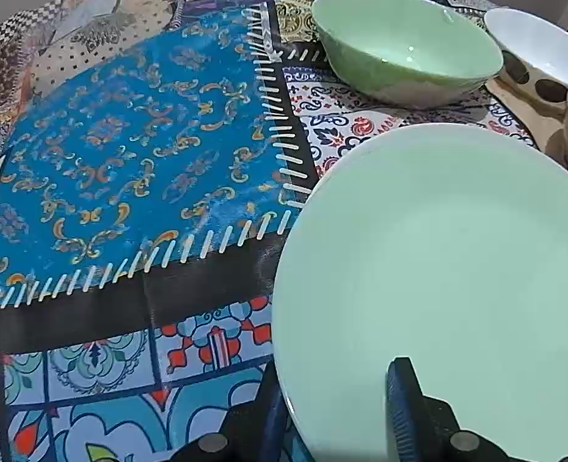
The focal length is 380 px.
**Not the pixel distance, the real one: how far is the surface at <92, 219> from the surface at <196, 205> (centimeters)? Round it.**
7

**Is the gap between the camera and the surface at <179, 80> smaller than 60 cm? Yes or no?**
yes

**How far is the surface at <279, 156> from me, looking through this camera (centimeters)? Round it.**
21

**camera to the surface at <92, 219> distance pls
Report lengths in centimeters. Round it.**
21

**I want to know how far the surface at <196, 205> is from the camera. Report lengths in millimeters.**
202

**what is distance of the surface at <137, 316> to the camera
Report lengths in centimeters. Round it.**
17

